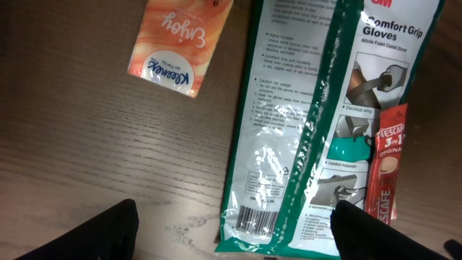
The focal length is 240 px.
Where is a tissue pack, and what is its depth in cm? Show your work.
Location: (180, 43)
Edge pixels: (142, 22), (214, 49)
Size in pixels = √((214 − 142)² + (49 − 22)²) = 77 px
Physical size ≈ 5.1 cm
Depth = focal length × physical size ÷ size in pixels = 240 × 5.1 ÷ 77 = 15.9 cm
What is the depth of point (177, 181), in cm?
22.1
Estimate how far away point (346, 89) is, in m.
0.18
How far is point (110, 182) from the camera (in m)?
0.21
